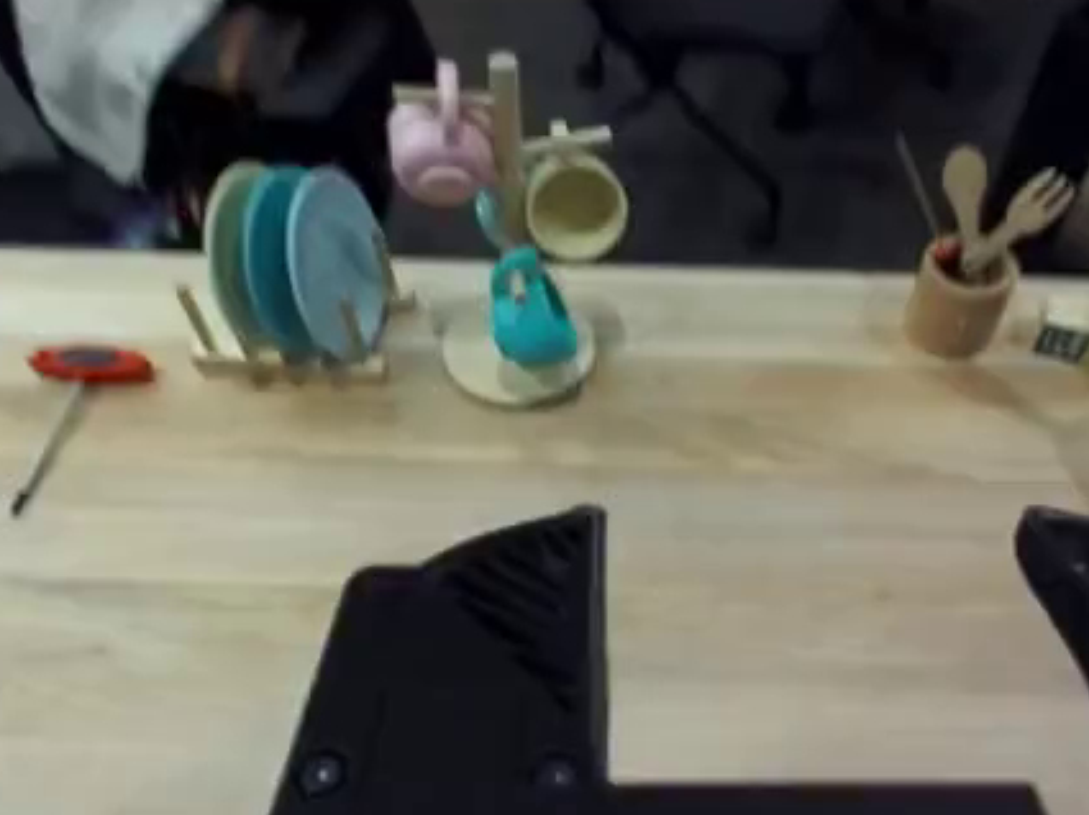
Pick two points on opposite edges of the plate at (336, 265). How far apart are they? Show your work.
Physical size ~ 11.6 cm
Edge pixels: (325, 169), (348, 360)
Size in pixels = sqrt((348 - 325)**2 + (360 - 169)**2) = 192 px
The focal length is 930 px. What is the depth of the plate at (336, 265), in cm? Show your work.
Depth = focal length * physical size / size in pixels = 930 * 11.6 / 192 = 56.2 cm
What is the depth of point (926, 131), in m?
2.250
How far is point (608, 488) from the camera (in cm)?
55.8
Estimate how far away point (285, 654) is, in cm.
49.5
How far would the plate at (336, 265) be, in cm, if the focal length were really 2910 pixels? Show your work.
Depth = focal length * physical size / size in pixels = 2910 * 11.6 / 192 = 175.8 cm
